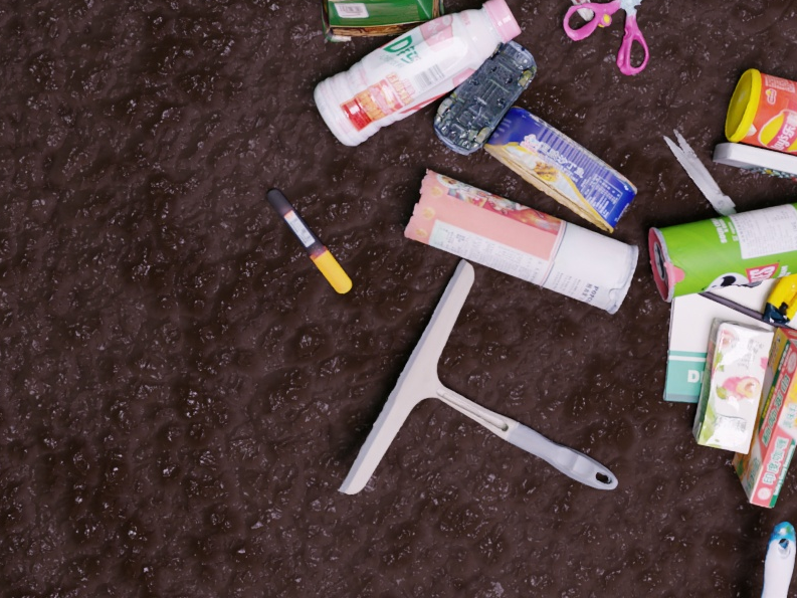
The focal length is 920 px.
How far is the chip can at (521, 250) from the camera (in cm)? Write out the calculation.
Opposite edges: (415, 204), (630, 284)
Real size parallel to the image plane ≈ 22.0 cm
Size in the image = √((630 − 415)² + (284 − 204)²) = 229 px
Distance from the camera = focal length × real size / size in the image = 920 × 22.0 / 229 = 88.4 cm
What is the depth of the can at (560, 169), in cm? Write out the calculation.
Opposite edges: (497, 125), (625, 211)
Real size parallel to the image plane ≈ 14.7 cm
Size in the image = √((625 − 497)² + (211 − 125)²) = 154 px
Distance from the camera = focal length × real size / size in the image = 920 × 14.7 / 154 = 87.8 cm
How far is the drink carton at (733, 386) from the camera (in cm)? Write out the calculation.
Opposite edges: (745, 325), (720, 449)
Real size parallel to the image plane ≈ 12.5 cm
Size in the image = √((745 − 720)² + (449 − 325)²) = 126 px
Distance from the camera = focal length × real size / size in the image = 920 × 12.5 / 126 = 91.3 cm
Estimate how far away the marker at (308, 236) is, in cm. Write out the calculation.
Opposite edges: (272, 189), (347, 292)
Real size parallel to the image plane ≈ 12.6 cm
Size in the image = √((347 − 272)² + (292 − 189)²) = 127 px
Distance from the camera = focal length × real size / size in the image = 920 × 12.6 / 127 = 91.3 cm
